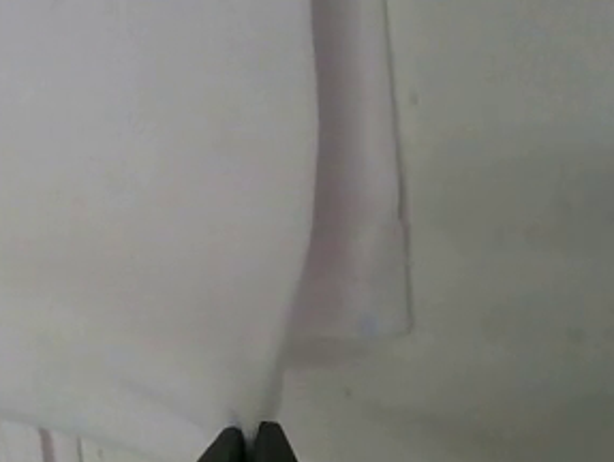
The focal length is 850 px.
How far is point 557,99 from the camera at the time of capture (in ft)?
0.483

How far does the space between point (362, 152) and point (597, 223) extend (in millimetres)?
46

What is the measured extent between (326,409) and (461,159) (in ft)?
0.205

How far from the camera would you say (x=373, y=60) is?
166mm

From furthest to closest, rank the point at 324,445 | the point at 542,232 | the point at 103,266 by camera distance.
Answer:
1. the point at 103,266
2. the point at 324,445
3. the point at 542,232

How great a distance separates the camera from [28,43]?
216 millimetres

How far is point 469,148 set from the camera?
0.516 feet

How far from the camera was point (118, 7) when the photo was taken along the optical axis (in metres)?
0.196

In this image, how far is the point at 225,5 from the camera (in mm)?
179

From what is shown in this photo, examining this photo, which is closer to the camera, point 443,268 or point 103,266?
point 443,268

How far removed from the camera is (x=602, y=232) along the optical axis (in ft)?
0.476

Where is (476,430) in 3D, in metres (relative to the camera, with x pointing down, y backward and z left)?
(0.039, -0.163, -0.033)

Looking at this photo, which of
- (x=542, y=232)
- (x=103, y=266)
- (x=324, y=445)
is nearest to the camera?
(x=542, y=232)

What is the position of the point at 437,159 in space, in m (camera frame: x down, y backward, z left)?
(-0.013, -0.161, -0.024)

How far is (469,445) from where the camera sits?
0.164 meters

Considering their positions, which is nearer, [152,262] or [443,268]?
[443,268]

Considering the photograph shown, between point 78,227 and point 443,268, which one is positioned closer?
point 443,268

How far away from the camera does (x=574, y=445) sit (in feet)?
0.498

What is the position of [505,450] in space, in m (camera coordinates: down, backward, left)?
(0.042, -0.160, -0.038)

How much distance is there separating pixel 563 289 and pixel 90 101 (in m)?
0.120

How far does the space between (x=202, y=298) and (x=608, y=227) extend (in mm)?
92

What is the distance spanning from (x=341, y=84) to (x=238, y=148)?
0.028 meters
